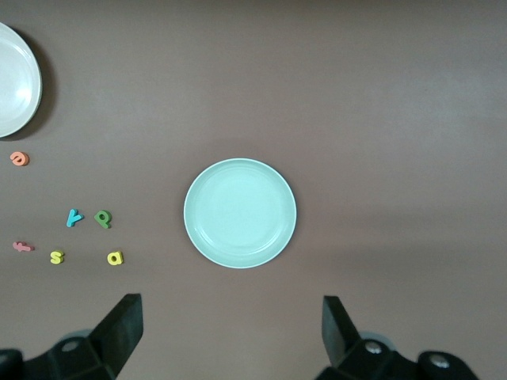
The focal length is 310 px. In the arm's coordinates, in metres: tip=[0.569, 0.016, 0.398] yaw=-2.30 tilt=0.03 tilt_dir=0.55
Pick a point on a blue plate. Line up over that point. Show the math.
Blue plate: pixel (240, 203)
Spot straight below the gripper: (253, 200)
Gap right in the image: about -0.024 m
Gap up in the image: about -0.005 m
Image right, in the arm's axes = (cos(yaw), sin(yaw)) = (cos(-2.30), sin(-2.30)) = (-0.666, -0.746)
Image up, in the arm's axes = (-sin(yaw), cos(yaw)) = (0.746, -0.666)
Move = gap right * image right + gap up * image up = -0.024 * (-0.666, -0.746) + (-0.005) * (0.746, -0.666) = (0.012, 0.021) m
Target = tip + move = (0.569, 0.016) + (0.012, 0.021) = (0.581, 0.037) m
Distance to move = sqrt(0.012^2 + 0.021^2) = 0.024 m
Lined up already (within 0.02 m)? 0.024 >= 0.02, so no
